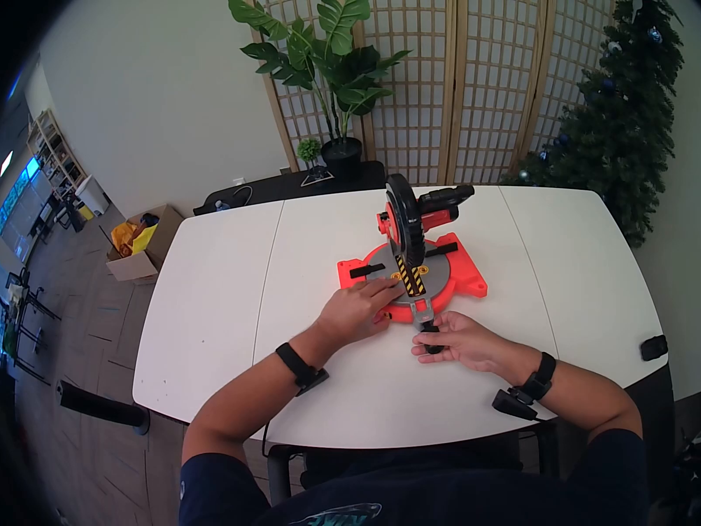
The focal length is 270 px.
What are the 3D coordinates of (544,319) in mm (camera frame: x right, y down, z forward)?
(382, 112, 424)

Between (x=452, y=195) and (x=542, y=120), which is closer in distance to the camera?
(x=452, y=195)

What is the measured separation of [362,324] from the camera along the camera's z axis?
1.290 feet

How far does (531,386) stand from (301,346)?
0.330 meters

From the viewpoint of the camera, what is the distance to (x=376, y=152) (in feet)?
4.081

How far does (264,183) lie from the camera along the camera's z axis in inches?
52.35

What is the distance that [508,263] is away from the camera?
50.4cm

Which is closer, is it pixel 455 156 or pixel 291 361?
pixel 291 361

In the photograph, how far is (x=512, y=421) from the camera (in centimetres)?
32.9

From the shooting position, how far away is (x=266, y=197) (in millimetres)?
1241

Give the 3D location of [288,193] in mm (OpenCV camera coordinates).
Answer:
(-301, -329, 1228)

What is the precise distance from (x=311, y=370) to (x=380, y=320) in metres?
0.147

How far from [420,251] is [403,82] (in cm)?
96.0

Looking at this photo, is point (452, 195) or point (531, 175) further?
point (531, 175)

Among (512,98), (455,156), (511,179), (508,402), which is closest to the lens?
(508,402)

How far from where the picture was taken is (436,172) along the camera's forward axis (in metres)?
1.291

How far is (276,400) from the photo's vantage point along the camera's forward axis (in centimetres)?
33.4

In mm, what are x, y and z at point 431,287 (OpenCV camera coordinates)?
(137, 41, 438)

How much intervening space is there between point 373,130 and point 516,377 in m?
1.165

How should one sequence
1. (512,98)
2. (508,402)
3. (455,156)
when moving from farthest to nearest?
(455,156) → (512,98) → (508,402)

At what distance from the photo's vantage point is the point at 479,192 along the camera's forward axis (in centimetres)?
62.5

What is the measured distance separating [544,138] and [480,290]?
3.987ft

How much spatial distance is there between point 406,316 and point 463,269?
0.134 metres
